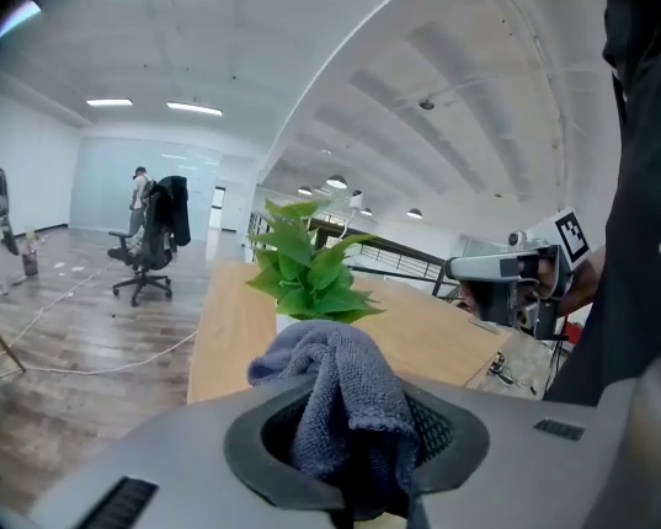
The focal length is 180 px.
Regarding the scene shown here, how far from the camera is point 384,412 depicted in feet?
0.188

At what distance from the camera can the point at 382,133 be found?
151.71 inches

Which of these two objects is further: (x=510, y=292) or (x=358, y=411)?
(x=510, y=292)

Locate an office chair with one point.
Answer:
[143, 246]

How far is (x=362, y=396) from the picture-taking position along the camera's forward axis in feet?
0.212

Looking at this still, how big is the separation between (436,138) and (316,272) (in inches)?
189.50

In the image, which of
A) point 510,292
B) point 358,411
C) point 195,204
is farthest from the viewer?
point 195,204

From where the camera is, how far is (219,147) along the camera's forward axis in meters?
4.042

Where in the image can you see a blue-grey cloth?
(335, 394)

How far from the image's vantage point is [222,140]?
396.9 centimetres

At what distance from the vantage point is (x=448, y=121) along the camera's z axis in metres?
2.692

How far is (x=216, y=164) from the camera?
13.497ft

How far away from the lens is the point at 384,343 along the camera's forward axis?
1.398 feet

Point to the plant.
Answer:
(310, 271)

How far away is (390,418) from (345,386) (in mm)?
24

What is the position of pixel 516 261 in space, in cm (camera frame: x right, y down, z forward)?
(18.3, -0.8, 13.3)

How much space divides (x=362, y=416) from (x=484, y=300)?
191 millimetres

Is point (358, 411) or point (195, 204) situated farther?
point (195, 204)

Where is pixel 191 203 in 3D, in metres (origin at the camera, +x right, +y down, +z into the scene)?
(-3.394, -1.531, 3.976)
